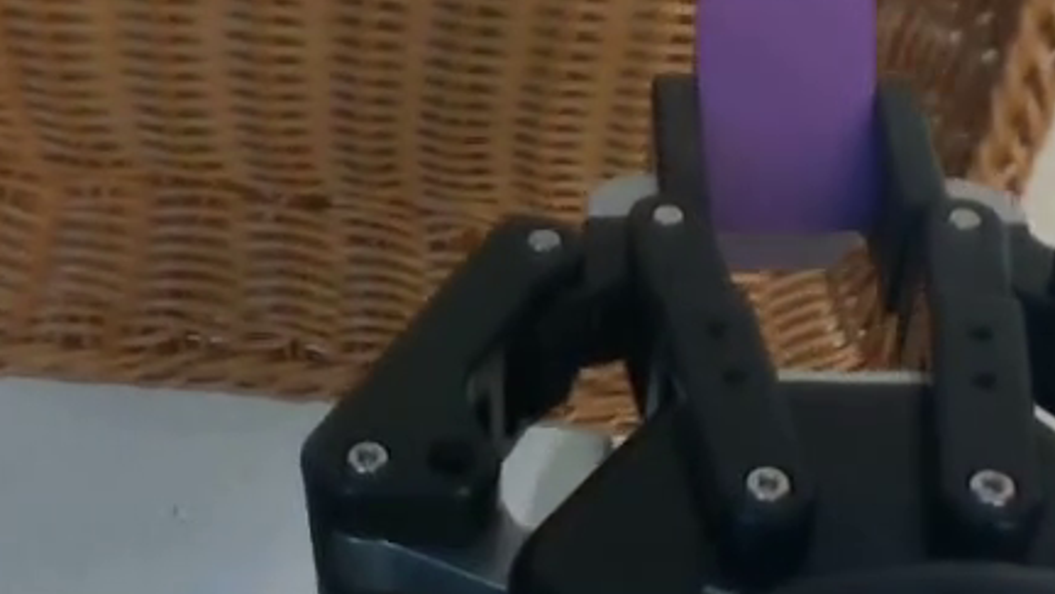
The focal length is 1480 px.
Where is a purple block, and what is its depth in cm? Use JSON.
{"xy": [785, 52], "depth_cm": 21.7}
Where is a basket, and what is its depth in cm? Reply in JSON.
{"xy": [181, 55], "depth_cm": 37.4}
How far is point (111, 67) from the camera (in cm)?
37.5
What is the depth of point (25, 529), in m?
0.499
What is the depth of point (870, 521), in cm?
13.9
